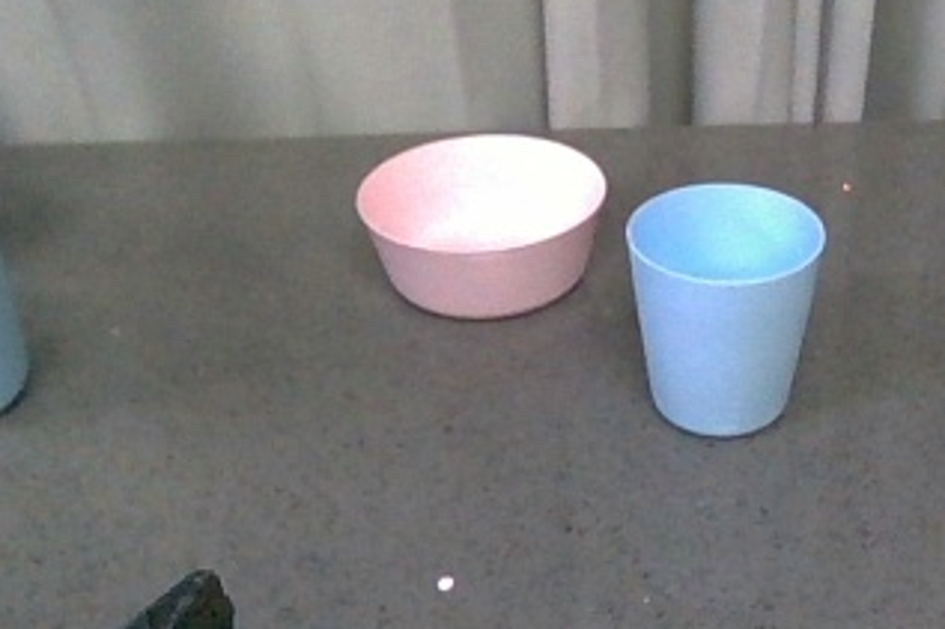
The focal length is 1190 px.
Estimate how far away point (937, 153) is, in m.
0.712
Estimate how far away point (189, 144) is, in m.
0.728
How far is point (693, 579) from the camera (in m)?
0.423
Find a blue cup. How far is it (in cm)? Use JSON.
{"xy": [722, 251], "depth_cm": 50.7}
